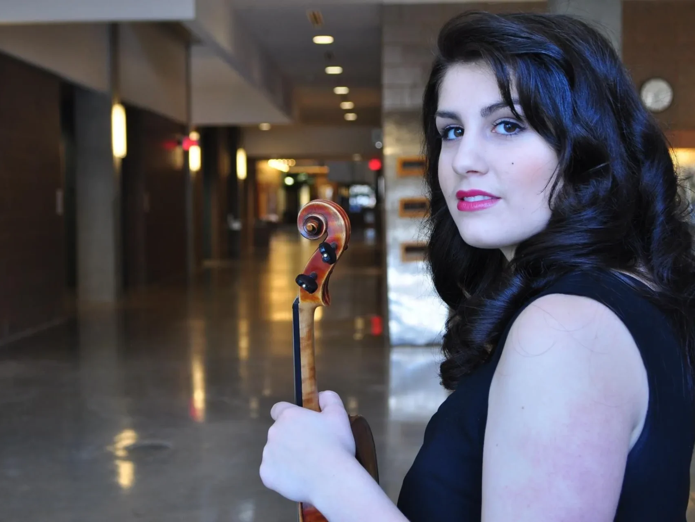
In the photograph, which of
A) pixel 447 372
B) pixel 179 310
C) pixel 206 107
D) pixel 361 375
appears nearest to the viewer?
pixel 447 372

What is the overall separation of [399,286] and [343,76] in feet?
20.1

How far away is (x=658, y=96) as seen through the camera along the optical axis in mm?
6743

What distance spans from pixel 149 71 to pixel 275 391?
19.6 ft

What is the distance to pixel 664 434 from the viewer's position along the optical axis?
800 mm

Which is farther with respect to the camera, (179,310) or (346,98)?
(346,98)

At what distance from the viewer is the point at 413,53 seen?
6.63 meters

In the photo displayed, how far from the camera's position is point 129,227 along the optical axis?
1119 centimetres

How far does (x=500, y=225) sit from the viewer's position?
2.94 ft

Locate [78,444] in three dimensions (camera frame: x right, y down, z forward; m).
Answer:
(-1.30, 0.89, 3.83)

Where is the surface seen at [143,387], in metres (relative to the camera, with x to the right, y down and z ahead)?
(-1.30, 0.81, 5.04)

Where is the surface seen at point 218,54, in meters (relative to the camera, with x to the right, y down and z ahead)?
(-1.26, -2.01, 7.71)

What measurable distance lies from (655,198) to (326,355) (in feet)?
17.5

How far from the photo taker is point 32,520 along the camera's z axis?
2941 mm

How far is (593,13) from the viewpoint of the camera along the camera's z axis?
4.18 meters

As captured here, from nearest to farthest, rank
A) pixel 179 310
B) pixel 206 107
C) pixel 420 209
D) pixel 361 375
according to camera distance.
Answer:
pixel 361 375
pixel 420 209
pixel 179 310
pixel 206 107

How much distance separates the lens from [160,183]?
11979 millimetres

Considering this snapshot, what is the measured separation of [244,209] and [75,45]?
1234cm

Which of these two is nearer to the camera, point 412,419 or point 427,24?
point 412,419

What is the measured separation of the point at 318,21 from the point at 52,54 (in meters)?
2.58

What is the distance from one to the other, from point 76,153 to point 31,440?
20.4ft

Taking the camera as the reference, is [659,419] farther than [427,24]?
No

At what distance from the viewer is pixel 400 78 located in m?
6.65
